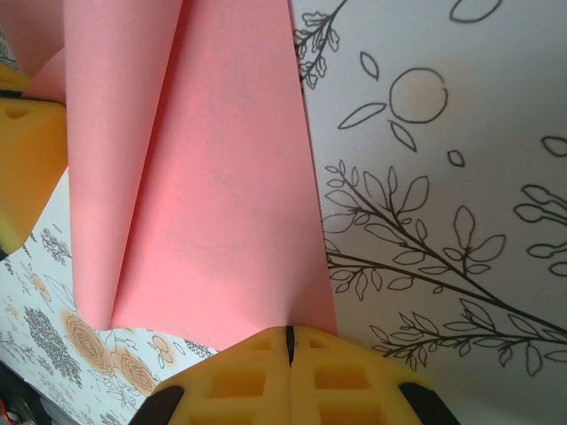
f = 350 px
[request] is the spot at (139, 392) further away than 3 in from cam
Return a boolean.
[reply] True
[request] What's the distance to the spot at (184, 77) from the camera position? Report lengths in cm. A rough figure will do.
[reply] 8 cm
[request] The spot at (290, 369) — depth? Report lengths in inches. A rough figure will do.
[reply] 3 in
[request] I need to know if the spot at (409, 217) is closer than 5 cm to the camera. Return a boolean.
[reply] False
